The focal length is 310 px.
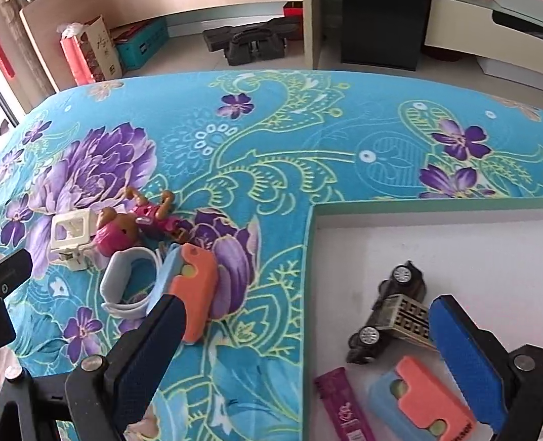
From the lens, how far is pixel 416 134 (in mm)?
279

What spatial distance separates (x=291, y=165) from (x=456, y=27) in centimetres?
115.0

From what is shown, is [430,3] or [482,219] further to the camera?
[430,3]

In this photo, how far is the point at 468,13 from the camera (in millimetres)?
802

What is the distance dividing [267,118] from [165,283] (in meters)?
0.199

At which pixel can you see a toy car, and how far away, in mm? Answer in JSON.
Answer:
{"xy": [388, 319], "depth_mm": 152}

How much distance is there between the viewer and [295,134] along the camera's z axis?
0.298 m

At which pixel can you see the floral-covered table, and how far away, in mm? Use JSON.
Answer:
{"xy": [256, 127], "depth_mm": 308}

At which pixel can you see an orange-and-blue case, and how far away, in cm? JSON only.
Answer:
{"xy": [428, 415], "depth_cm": 13.6}

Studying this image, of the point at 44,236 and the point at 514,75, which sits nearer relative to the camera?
the point at 44,236

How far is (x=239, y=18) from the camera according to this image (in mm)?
1379

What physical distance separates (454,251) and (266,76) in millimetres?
294

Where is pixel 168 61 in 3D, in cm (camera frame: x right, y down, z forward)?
(-52.8, -77.3, 133.6)

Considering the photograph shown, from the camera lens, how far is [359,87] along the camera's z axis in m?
0.327

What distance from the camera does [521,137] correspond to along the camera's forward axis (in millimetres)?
258

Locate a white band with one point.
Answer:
(121, 282)

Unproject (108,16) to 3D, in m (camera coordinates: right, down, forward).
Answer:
(-0.917, -1.074, 1.236)

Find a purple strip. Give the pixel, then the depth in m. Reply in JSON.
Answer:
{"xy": [350, 426], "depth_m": 0.150}

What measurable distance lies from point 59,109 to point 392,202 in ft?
1.738

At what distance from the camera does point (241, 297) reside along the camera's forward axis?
0.731 feet

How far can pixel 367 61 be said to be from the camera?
3.628 ft
